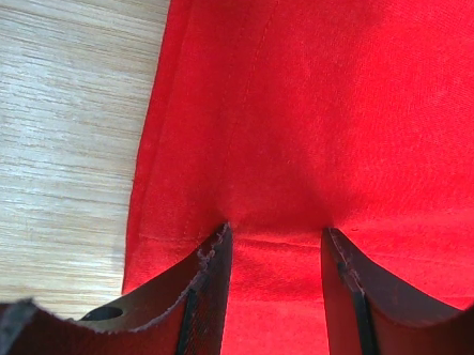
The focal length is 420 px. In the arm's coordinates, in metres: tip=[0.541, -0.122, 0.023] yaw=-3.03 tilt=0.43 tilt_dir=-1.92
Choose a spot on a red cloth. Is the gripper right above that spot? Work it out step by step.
Red cloth: pixel (352, 83)
Spot straight below the gripper: (275, 227)
Error right in the picture ~ 0.025 m
Error up in the picture ~ 0.052 m
Picture right, in the arm's axes = (cos(yaw), sin(yaw)) = (cos(-3.03), sin(-3.03)) = (-0.994, -0.111)
Picture up, in the arm's axes = (-sin(yaw), cos(yaw)) = (0.111, -0.994)
Move = error right * picture right + error up * picture up = 0.025 * (-0.994, -0.111) + 0.052 * (0.111, -0.994) = (-0.019, -0.054) m
Goal = tip + move = (0.541, -0.122) + (-0.019, -0.054) = (0.522, -0.176) m
Distance to move = sqrt((-0.019)**2 + (-0.054)**2) = 0.057 m
Lined up (within 0.02 m)? 0.057 >= 0.02, so no
